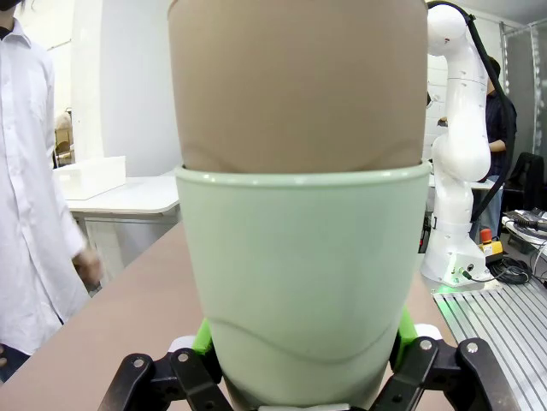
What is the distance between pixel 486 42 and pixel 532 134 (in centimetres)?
137.3

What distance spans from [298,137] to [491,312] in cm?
81.1

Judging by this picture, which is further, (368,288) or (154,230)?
(154,230)

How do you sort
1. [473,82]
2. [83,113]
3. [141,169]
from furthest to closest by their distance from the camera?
[141,169]
[83,113]
[473,82]

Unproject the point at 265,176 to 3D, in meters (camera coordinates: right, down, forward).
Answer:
(-0.002, -0.007, 0.064)

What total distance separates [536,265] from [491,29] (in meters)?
4.06

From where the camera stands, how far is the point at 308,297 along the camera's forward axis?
0.07 m

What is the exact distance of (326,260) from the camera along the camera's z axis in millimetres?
68

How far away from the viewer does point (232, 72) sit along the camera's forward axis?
60mm

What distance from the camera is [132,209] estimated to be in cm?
106.3

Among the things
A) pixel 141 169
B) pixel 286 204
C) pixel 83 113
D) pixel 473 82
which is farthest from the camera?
pixel 141 169

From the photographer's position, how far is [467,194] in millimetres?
711

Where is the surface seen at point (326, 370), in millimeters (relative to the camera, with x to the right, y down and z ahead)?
(15, 47, 82)

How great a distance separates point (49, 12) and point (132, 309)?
391.7 cm

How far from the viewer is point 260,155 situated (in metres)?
0.07

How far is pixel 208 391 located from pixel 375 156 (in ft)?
0.26

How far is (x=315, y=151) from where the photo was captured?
0.06 meters

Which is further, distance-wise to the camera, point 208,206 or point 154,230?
point 154,230

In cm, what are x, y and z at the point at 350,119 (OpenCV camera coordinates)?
(1.6, -1.9, 6.1)

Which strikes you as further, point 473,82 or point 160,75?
point 160,75

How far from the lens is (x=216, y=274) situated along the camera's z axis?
0.08 m

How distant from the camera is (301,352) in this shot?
7.9 centimetres
